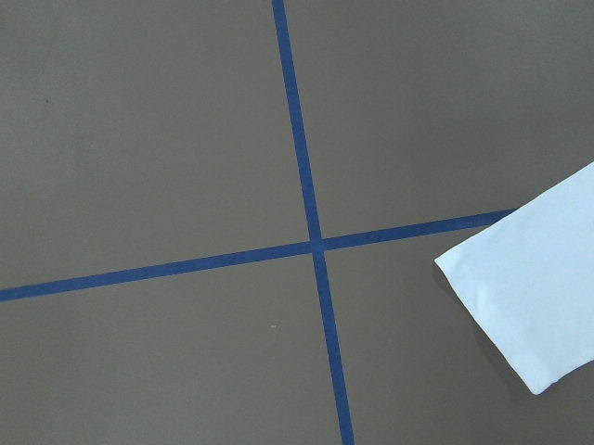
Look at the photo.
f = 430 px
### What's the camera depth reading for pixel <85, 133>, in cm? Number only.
36

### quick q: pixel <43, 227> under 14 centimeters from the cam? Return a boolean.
false

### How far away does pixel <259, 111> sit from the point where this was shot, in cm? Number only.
36

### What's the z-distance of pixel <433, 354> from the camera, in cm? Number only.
35

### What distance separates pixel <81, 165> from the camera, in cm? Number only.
36

